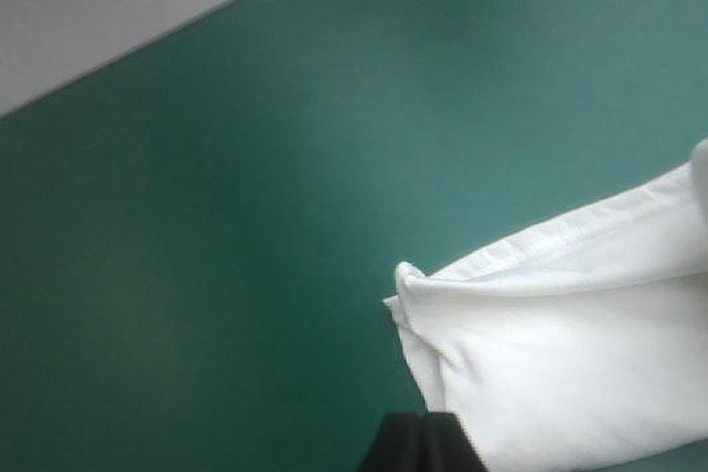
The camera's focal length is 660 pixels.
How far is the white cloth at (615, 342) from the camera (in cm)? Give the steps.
Real size ≈ 14.6 cm
Edges: (570, 212), (653, 452)
Apparent size = √((653 − 570)² + (452 − 212)²) = 254 px
Depth = focal length × real size ÷ apparent size = 660 × 14.6 ÷ 254 = 37.9 cm
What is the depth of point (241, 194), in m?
0.440
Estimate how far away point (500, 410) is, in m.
0.371
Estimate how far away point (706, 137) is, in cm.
40.1
